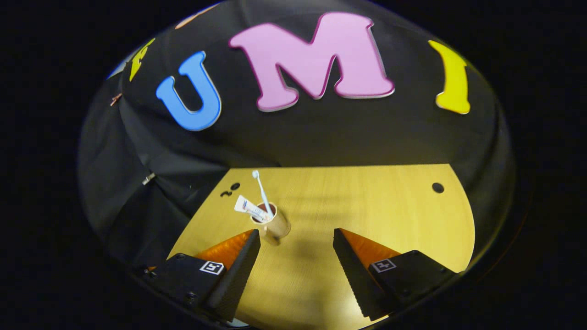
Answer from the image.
### Depth reading at pixel 182,190?
0.699 meters.

### From the camera's point of view, which is nearer: pixel 401,229 or pixel 380,70?
Pixel 380,70.

### How far into the scene is pixel 295,211, counting from the camera?
0.444 meters.

### Pixel 308,218 or pixel 203,161, which one's closer?
Pixel 308,218.

### In this picture, how far from the camera is pixel 351,244?
0.103 meters.

### Distance from pixel 203,161 to pixel 351,244?
0.766 meters.

